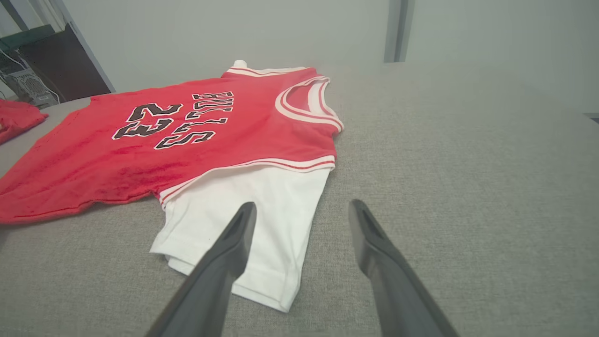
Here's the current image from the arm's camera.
Report the depth value at the surface at 151,19. (in centimetres) Round it. Answer in JSON. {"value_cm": 67}
Who is nearer to the camera, the surface at 387,166 or the surface at 165,13? Answer in JSON. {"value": "surface at 387,166"}
Depth of the surface at 76,187 from the viewer in centimetres? Round it. Answer in JSON. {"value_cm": 21}
Distance from camera to the surface at 237,146 minus distance to the surface at 326,162: what is it in centimetres? Round it. Answer in JSON. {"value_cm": 4}
From the camera, how far is the surface at 431,186 in centimetres? Round it. Answer in JSON. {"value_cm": 20}
